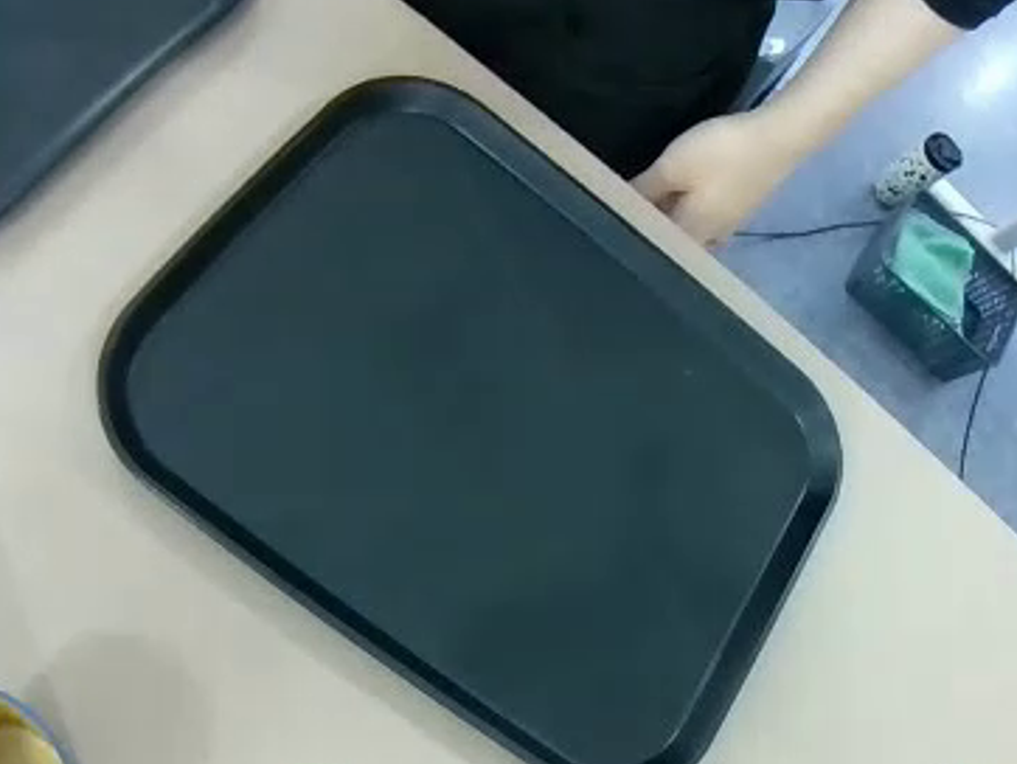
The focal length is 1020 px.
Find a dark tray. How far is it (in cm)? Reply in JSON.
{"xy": [417, 374], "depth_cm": 48.1}
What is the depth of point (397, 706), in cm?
44.9
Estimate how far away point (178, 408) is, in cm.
42.5
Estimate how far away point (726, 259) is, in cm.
167.6
